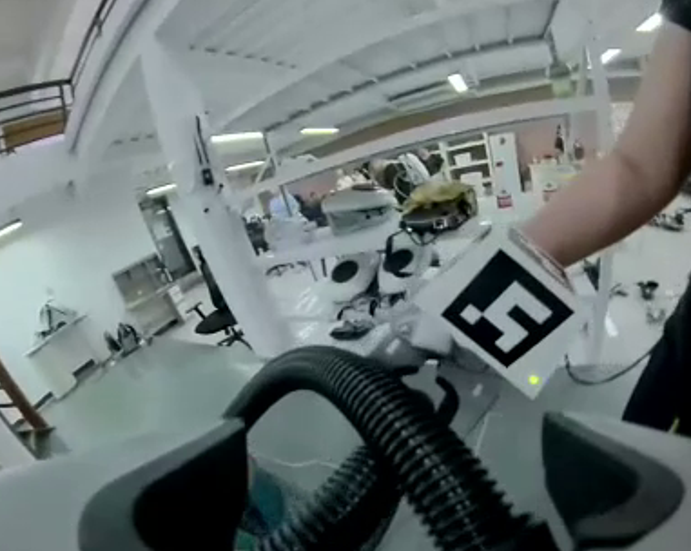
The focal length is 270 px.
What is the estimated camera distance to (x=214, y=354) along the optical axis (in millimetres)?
2450

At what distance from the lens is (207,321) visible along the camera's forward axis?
292.4cm

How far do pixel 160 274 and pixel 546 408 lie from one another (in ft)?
18.635

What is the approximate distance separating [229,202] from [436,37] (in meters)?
1.470

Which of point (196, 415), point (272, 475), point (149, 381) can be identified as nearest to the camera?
point (272, 475)

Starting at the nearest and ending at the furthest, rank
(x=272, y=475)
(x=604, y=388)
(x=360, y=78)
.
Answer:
(x=604, y=388) → (x=272, y=475) → (x=360, y=78)

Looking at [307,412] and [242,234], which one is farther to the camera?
[242,234]

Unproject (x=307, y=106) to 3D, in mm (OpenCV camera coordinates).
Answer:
(-279, -1106, 1655)

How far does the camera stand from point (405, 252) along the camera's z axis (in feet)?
3.955

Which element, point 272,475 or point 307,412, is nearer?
point 272,475

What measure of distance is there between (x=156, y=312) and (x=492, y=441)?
5352 millimetres

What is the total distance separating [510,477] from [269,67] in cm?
395.5

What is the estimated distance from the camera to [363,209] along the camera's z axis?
157.6 cm

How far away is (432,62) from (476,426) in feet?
6.125

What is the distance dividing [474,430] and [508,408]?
18.5 centimetres

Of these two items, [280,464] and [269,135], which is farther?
[269,135]

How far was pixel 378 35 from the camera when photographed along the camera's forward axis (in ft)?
2.833

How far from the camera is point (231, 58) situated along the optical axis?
7.557 feet

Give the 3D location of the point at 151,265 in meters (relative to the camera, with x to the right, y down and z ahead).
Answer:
(-3.484, -0.193, 4.546)

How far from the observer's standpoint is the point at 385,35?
0.849 metres

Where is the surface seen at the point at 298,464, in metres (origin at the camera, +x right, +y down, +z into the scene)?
(-0.245, 0.862, 1.111)

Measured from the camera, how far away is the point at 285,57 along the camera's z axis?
8.831 ft

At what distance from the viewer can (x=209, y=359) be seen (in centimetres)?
239.5
